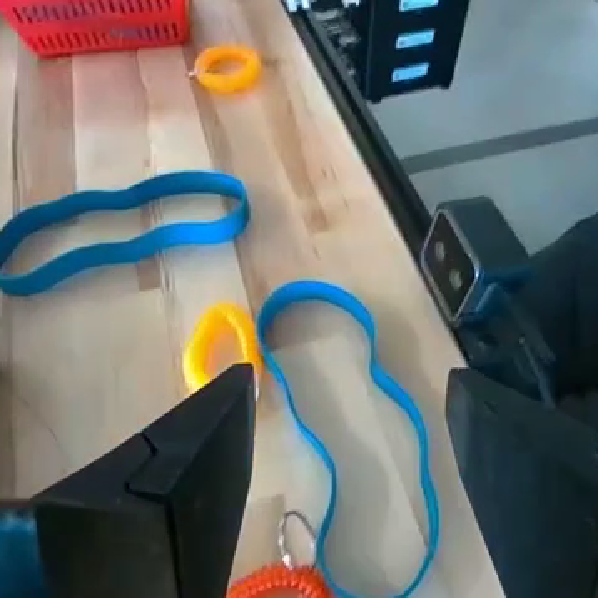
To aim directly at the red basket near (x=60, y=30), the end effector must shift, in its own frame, up.
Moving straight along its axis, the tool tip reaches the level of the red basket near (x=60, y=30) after 367 mm.
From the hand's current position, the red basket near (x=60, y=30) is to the left.
